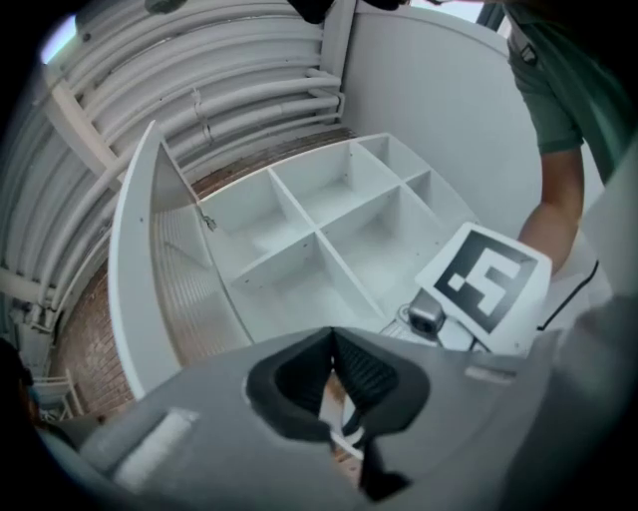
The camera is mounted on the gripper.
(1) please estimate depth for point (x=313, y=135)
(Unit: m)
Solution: The depth is 1.080 m.
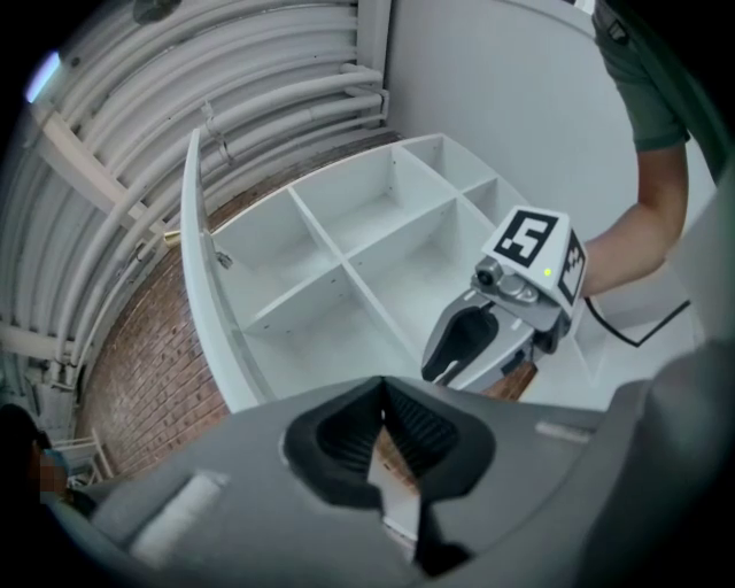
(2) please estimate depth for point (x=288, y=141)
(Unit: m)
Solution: The depth is 0.758 m.
